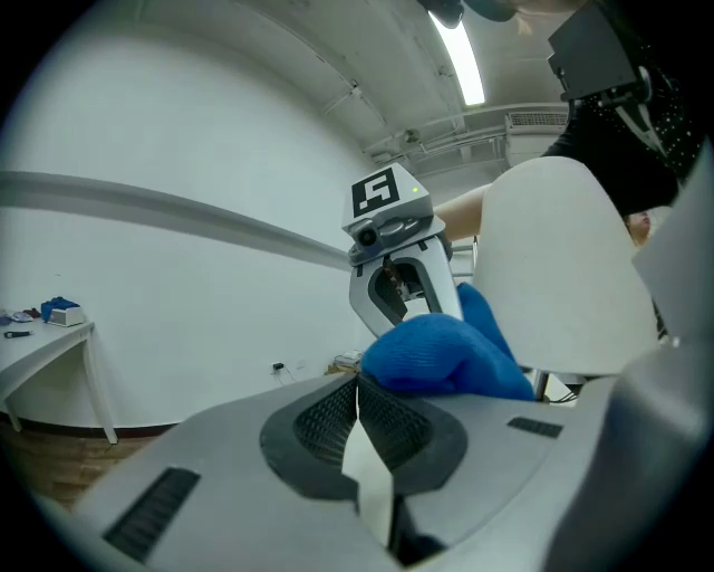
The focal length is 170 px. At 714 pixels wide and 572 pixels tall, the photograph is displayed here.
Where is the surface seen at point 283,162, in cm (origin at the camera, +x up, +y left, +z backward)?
(101.3, 58.5, -112.4)

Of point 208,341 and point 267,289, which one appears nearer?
point 208,341

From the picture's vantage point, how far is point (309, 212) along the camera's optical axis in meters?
1.352

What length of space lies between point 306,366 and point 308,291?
0.727 meters

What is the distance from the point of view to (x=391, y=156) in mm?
2110

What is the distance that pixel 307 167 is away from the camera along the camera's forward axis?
1.307 metres

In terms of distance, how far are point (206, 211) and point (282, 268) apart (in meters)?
0.697

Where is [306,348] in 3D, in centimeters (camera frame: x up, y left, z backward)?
(-56.8, 46.8, -149.8)

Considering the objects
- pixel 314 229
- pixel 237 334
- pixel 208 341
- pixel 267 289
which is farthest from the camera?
pixel 314 229

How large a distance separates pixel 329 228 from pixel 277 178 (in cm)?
63.4

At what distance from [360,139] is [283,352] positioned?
108.04 inches

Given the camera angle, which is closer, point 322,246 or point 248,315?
point 248,315

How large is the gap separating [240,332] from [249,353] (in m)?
0.180

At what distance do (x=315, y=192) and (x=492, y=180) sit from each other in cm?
250.1

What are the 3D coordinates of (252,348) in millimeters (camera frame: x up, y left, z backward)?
(-455, 776, -1112)

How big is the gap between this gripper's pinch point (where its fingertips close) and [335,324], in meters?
1.747

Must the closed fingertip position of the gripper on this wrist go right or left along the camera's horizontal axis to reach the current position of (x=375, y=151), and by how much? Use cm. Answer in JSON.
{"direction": "right", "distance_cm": 27.2}

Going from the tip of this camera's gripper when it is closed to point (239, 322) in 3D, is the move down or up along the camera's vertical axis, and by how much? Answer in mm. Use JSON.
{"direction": "down", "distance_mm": 193}

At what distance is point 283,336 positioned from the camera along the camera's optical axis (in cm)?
132.4

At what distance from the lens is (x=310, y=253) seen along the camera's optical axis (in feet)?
5.065

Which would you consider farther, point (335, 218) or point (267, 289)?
point (335, 218)

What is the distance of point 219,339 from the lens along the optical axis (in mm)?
930

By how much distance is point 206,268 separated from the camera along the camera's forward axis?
0.877m

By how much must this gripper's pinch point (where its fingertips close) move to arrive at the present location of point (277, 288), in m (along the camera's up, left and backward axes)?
(0.042, 0.642, -1.173)

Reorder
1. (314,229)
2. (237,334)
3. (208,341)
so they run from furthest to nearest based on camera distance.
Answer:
(314,229) > (237,334) > (208,341)

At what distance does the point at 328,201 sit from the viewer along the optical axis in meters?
1.524

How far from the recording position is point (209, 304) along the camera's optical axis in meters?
0.890
